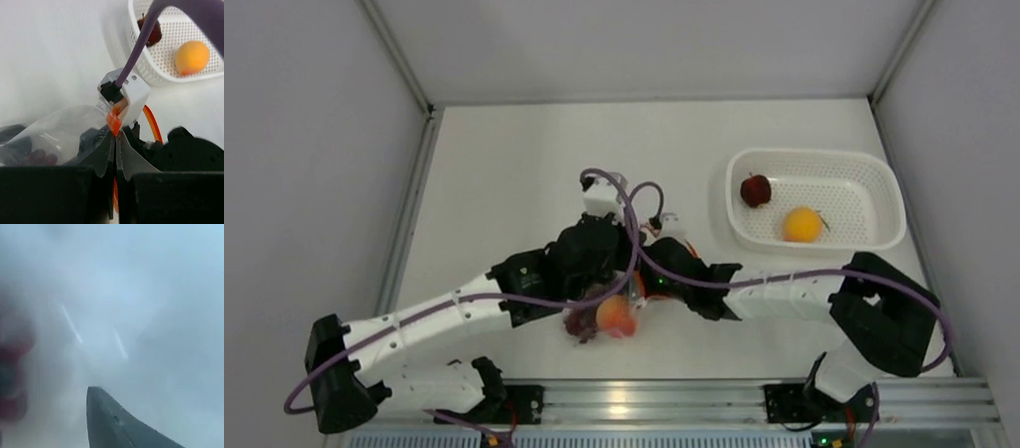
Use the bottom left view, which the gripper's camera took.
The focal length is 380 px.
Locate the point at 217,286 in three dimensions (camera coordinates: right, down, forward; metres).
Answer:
(0.042, -0.020, 0.165)

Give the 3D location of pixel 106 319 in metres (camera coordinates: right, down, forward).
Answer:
(-0.003, -0.008, 0.179)

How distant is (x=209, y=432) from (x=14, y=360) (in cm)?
9.0

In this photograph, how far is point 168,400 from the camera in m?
0.17

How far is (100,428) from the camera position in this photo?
0.12 meters

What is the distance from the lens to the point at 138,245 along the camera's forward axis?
0.17 metres

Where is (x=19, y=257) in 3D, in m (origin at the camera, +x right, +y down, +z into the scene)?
(-0.047, -0.040, 0.190)

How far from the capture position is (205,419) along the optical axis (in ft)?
0.56

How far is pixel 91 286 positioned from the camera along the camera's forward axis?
0.18 meters

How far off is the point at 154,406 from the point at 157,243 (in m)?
0.07

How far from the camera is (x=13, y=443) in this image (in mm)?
190

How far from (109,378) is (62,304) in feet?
0.14

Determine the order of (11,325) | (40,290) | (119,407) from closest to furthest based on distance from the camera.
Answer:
(119,407) → (11,325) → (40,290)

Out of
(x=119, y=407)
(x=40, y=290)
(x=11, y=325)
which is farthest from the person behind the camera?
(x=40, y=290)

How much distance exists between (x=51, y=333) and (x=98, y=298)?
0.095 ft

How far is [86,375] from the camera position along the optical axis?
0.606ft

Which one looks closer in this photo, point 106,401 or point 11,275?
point 106,401

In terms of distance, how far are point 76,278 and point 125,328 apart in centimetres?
3.3

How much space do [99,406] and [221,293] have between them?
0.252 ft

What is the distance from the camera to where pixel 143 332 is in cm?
17.5

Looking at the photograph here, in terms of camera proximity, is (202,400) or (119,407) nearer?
(119,407)

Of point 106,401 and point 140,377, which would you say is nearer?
point 106,401

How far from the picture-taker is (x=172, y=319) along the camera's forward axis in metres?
0.17
